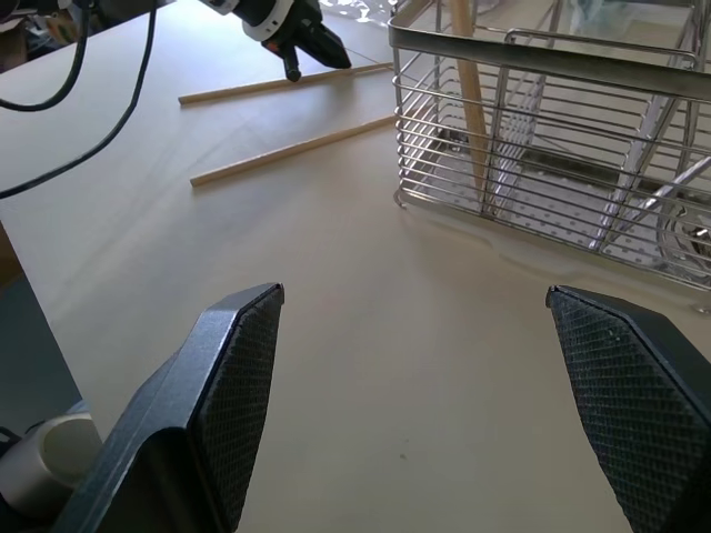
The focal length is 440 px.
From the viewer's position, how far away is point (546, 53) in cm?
18.8

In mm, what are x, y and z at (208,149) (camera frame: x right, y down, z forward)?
(-138, -115, 426)

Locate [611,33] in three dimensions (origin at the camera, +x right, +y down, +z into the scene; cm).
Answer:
(26.7, -23.8, 44.0)

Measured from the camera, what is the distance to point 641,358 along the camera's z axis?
68mm

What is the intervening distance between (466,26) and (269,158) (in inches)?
7.78

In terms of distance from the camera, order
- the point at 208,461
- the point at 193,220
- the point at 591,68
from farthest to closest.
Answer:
1. the point at 193,220
2. the point at 591,68
3. the point at 208,461

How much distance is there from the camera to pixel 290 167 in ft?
1.299

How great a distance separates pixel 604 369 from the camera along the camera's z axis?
0.255 feet

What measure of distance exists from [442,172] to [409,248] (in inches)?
3.19

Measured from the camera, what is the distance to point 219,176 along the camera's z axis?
394mm

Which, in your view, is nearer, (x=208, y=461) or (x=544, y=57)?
(x=208, y=461)

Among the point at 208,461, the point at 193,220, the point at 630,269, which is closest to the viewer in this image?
the point at 208,461

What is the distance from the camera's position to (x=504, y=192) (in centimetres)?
34.0

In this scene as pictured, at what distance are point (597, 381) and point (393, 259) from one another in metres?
0.237

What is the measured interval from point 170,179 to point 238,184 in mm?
69

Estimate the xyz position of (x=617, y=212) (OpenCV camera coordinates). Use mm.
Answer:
(160, -32, 260)

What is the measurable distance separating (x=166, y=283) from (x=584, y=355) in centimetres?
30.2

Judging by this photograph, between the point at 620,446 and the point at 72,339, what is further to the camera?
the point at 72,339

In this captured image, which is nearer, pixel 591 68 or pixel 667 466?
pixel 667 466

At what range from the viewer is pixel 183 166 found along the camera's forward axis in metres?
0.413

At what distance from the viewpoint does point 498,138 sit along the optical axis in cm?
26.6

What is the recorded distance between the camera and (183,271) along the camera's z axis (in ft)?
1.089

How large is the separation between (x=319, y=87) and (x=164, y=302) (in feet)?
0.960
